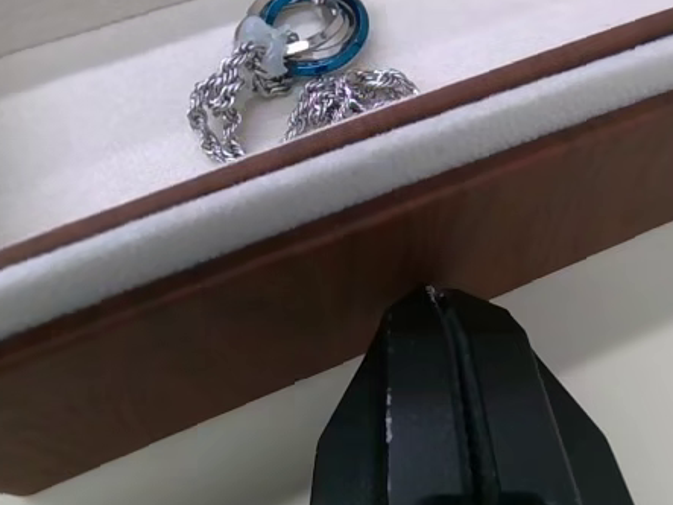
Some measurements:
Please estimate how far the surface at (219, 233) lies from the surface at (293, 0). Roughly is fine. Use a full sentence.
The vector from the surface at (219, 233) to the surface at (293, 0) has a length of 102 mm.
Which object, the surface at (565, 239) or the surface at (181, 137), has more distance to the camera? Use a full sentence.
As for the surface at (565, 239) and the surface at (181, 137), the farther away is the surface at (181, 137).
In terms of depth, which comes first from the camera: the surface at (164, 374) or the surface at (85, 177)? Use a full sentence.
Comparing the surface at (164, 374) and the surface at (85, 177), the smaller distance from the camera belongs to the surface at (164, 374).
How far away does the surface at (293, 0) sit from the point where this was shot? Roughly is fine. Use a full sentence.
In camera coordinates, the surface at (293, 0) has a depth of 152 mm.
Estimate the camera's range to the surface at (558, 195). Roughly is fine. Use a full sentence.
The distance from the camera to the surface at (558, 195) is 85 mm.
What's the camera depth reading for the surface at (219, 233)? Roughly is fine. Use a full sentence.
The distance from the camera to the surface at (219, 233) is 71 mm.
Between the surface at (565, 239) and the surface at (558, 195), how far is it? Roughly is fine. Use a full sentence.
The Euclidean distance from the surface at (558, 195) to the surface at (565, 239) measures 23 mm.
